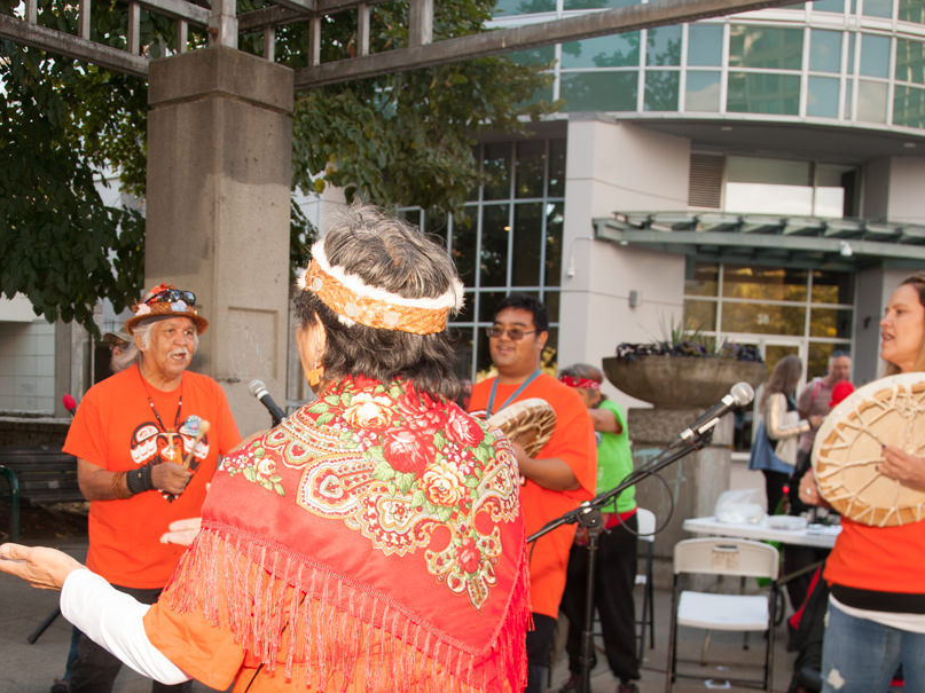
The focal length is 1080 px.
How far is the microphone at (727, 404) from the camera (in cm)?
277.0
